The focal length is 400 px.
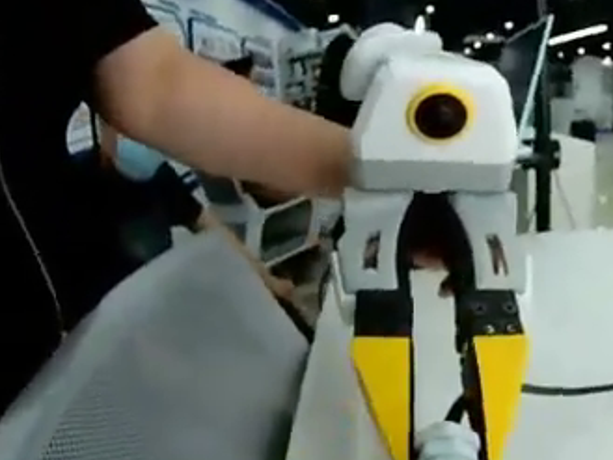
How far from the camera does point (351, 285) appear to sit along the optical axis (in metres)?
0.17

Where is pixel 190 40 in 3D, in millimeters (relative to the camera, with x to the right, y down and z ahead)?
(-959, -1427, 2671)

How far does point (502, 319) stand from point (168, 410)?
22.9cm

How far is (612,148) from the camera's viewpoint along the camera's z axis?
12.854ft

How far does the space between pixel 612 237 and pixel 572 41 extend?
539.4 centimetres

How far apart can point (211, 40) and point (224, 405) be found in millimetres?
3238

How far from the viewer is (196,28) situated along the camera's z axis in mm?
2720

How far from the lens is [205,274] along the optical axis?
360 mm

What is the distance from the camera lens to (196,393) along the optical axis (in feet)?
0.92

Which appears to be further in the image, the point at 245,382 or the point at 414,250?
the point at 245,382

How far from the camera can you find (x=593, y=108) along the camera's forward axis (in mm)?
4205

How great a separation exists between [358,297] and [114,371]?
18.4cm

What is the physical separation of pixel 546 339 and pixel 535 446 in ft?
0.48

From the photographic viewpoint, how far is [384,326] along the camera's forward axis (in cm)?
15.8

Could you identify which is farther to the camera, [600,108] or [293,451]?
[600,108]

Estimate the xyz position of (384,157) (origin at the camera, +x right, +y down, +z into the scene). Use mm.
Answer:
(32, -31, 164)

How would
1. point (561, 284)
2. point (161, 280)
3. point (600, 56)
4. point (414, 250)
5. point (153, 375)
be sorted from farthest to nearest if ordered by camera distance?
point (600, 56) → point (561, 284) → point (161, 280) → point (153, 375) → point (414, 250)

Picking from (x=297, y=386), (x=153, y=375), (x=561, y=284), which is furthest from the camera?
(x=561, y=284)

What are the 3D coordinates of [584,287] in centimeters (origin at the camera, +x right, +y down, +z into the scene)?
(34.7, 6.5, 40.7)

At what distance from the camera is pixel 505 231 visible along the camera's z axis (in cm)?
16.9

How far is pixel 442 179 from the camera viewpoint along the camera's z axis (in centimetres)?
16.7

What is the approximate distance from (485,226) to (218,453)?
242mm

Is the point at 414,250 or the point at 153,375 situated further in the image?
the point at 153,375
